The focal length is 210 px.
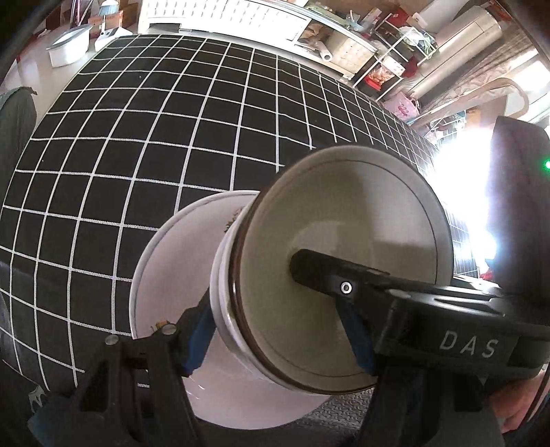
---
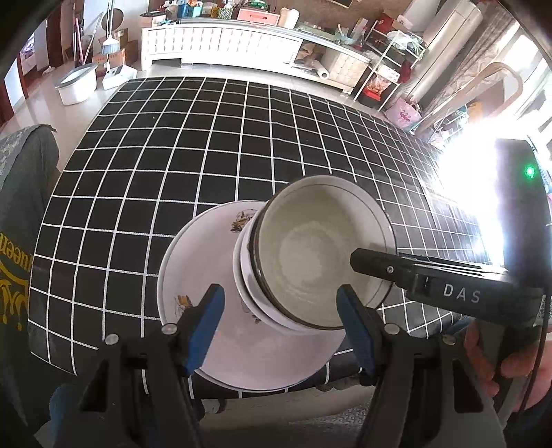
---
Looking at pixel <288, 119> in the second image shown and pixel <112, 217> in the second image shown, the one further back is pixel <288, 119> in the second image shown.
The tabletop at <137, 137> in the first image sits 15 cm from the camera.
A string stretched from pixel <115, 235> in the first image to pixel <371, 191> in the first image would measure 18 cm.
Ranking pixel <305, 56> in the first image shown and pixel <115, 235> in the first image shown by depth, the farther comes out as pixel <305, 56> in the first image shown.
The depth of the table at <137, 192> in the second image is 20 cm.
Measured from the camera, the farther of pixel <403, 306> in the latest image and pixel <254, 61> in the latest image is pixel <254, 61> in the latest image.
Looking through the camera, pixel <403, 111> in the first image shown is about 134 cm away.
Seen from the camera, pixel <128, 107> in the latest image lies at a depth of 25 cm.
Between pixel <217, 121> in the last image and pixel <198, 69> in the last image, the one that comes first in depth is pixel <217, 121> in the last image.
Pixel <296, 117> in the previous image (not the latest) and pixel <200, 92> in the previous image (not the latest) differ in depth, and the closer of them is pixel <200, 92> in the previous image (not the latest).
